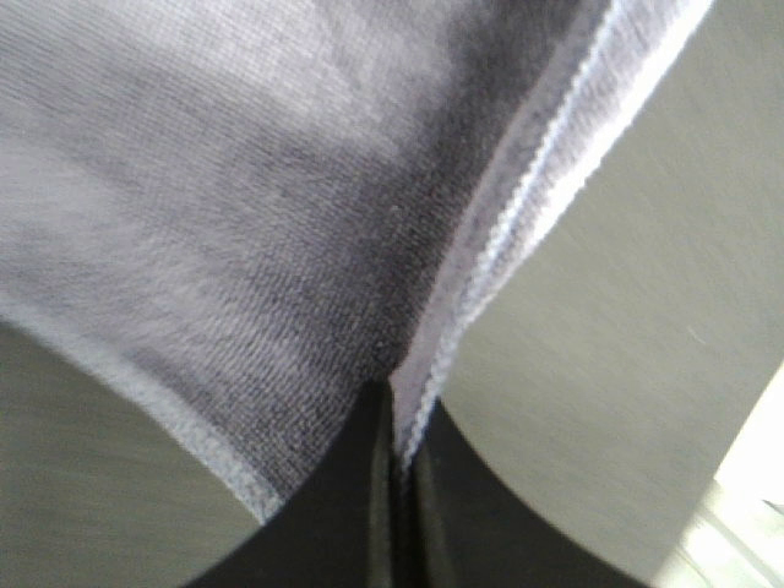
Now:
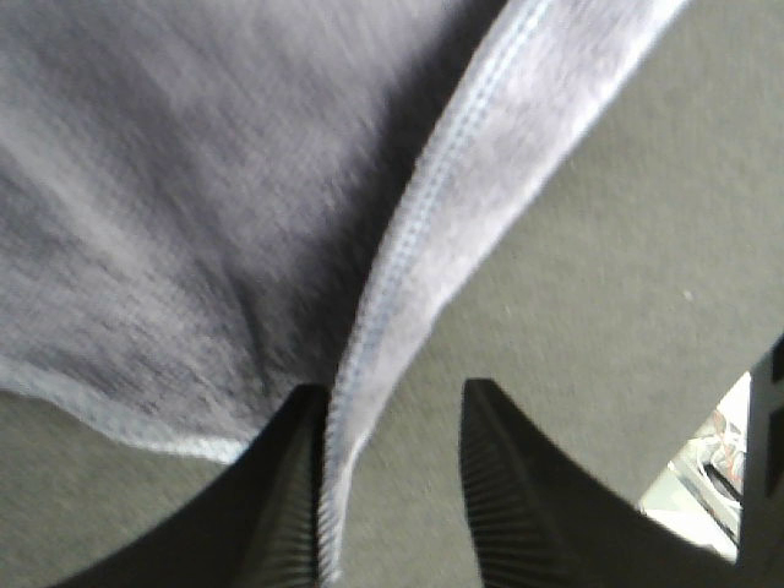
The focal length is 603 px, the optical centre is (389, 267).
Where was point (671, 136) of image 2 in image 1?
[670, 212]
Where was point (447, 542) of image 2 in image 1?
hidden
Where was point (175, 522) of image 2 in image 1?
on the gripper
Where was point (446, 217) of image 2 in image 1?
[527, 264]
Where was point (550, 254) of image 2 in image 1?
[597, 293]
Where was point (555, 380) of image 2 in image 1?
[612, 395]
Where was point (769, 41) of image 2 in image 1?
[725, 149]
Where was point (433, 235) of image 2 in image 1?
[519, 276]
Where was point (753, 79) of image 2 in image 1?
[719, 173]
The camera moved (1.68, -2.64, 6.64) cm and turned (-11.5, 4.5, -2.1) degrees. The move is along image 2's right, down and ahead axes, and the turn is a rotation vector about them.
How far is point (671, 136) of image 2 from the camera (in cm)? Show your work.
Same point in image 1: (670, 212)
Lens distortion: small
Without the rotation = (670, 212) rotated by (11.5, -4.5, 2.1) degrees = (627, 100)
Disparity in x = 627 - 671 = -44 px
Pixels from centre = 627 - 389 = 238 px
Depth = (focal length × move right - pixels from centre × move ahead) / disparity = (603 × 1.68 - 238 × 6.64) / (-44) = (1013.04 - 1580.32) / (-44) = -567.28 / (-44) = 12.9 cm
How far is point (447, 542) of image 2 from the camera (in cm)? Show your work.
Same point in image 1: hidden, so can't triangulate
Depth by eye ≈ 18.9 cm
